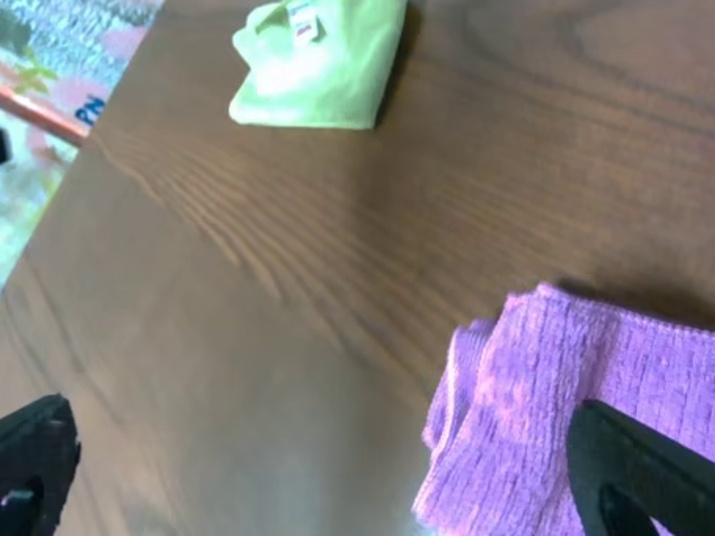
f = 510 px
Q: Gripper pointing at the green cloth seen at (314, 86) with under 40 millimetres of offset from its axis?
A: Yep
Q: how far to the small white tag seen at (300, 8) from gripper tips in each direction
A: 15 millimetres to the left, then 80 millimetres up, then 390 millimetres forward
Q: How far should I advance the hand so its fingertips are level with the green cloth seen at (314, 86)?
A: 363 millimetres
